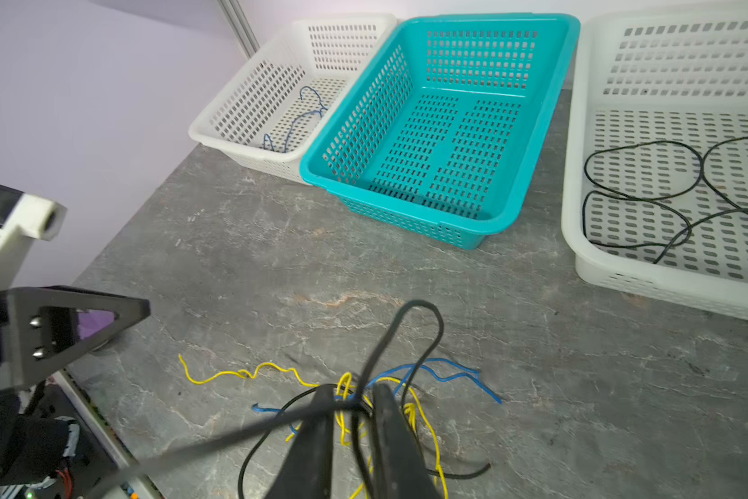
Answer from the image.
How far away is the teal basket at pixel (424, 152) from the hand's fingertips? (in m) Answer in JSON.

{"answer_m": 0.445}

